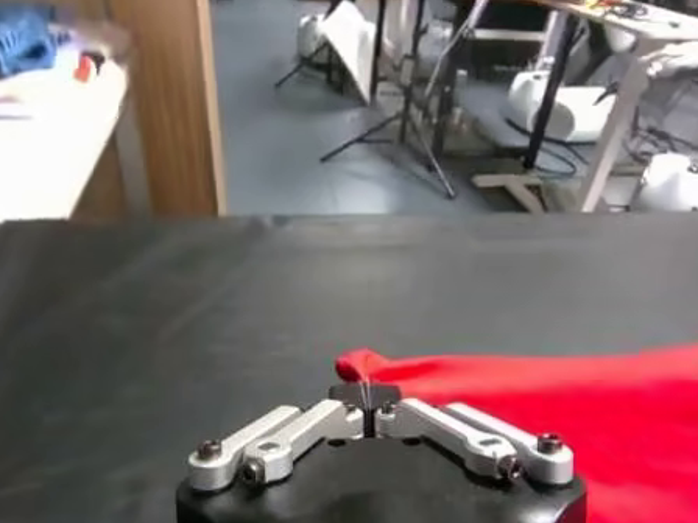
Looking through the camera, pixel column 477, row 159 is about 246 cm away.
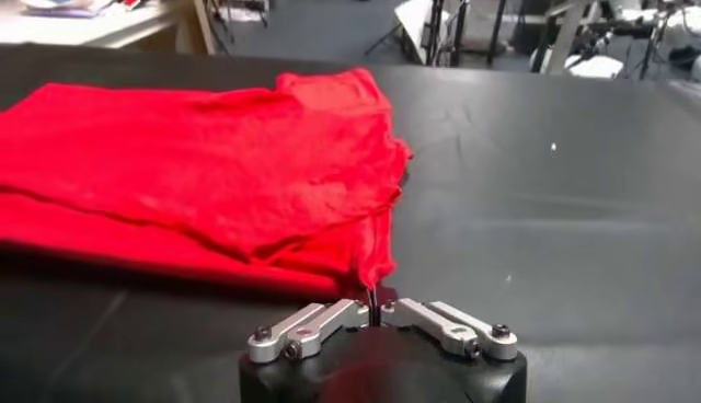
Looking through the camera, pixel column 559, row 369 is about 21 cm away.
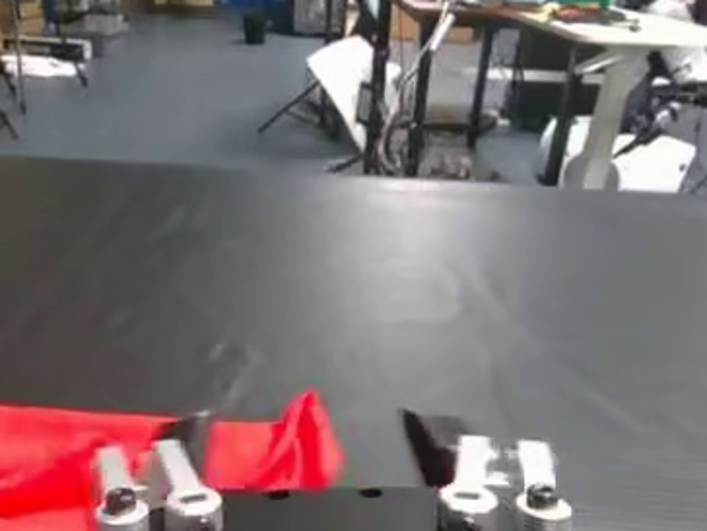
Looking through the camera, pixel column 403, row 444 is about 27 cm away.
